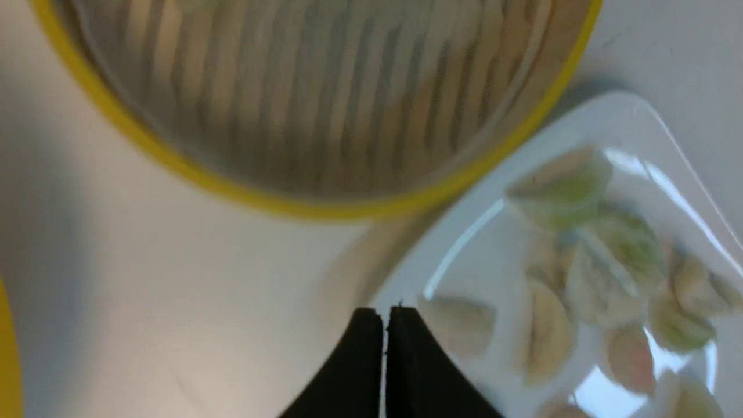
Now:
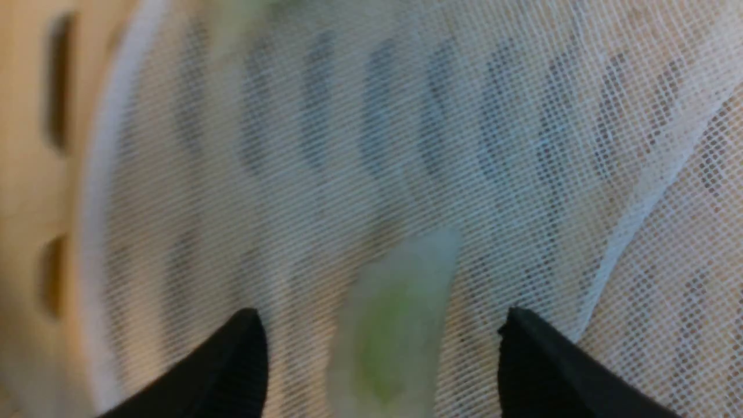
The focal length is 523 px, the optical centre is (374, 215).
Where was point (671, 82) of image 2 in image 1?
out of view
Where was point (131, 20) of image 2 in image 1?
out of view
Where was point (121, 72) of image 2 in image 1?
out of view
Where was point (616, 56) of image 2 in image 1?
out of view
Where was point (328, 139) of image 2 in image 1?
out of view
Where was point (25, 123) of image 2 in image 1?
out of view
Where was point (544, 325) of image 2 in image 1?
on the gripper
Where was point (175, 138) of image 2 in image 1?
out of view
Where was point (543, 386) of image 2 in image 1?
on the gripper
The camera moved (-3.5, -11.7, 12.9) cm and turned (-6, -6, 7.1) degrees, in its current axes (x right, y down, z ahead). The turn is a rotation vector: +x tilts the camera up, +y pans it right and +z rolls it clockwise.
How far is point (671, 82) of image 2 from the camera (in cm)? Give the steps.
Same point in image 1: out of view, so can't triangulate
Depth ≈ 12.4 cm
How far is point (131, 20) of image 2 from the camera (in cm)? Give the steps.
Same point in image 1: out of view, so can't triangulate
Depth ≈ 10.9 cm
